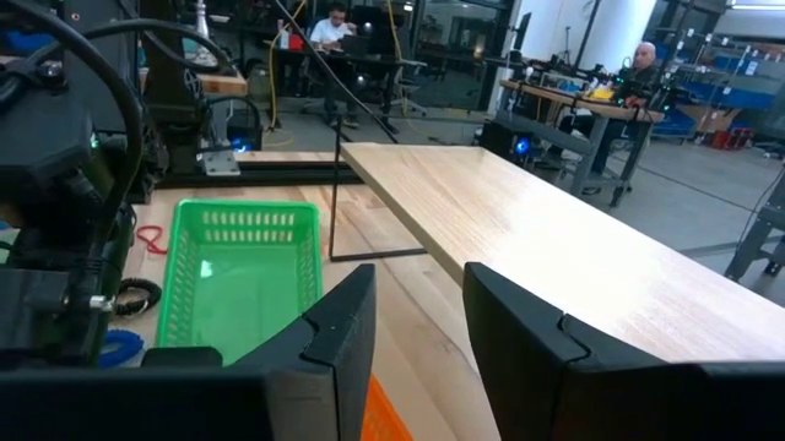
### A card covers exactly one half of the image, right or left. Which half must it be if the part of the green tray at pixel <243, 262> is showing?
Right

### If the green tray at pixel <243, 262> were slid straight up to the top edge of the photo, would it still be in the left half?
Yes

